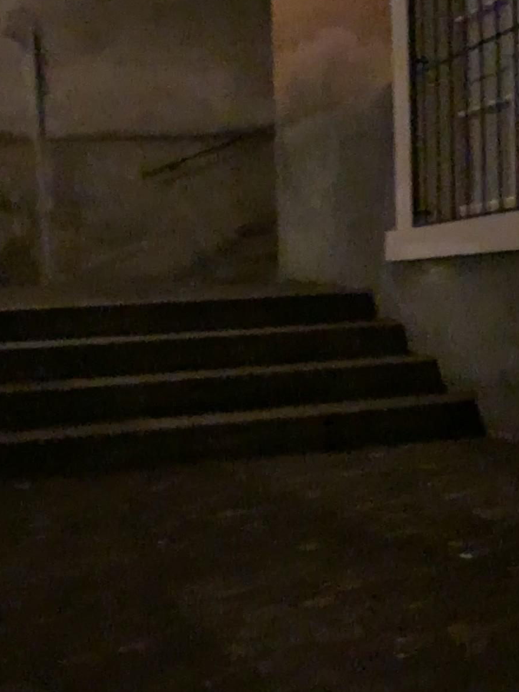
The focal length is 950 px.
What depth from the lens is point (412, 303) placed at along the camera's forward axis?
4.66 meters

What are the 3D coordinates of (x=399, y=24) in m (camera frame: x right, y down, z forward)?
(0.67, -1.54, 4.60)

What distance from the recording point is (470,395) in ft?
13.6

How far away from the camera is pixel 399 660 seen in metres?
1.70

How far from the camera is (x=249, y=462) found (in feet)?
11.7

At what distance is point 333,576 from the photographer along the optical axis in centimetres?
220

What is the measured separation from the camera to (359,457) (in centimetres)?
360

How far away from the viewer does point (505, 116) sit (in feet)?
12.8

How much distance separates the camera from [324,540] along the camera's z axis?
2499 millimetres

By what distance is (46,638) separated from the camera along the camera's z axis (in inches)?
73.3

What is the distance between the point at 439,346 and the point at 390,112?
121 centimetres

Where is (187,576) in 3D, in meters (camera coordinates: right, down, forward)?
(-0.17, 0.55, 2.24)

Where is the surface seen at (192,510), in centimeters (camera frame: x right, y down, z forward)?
(-21, 50, 289)

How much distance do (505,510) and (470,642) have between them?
1.04 m
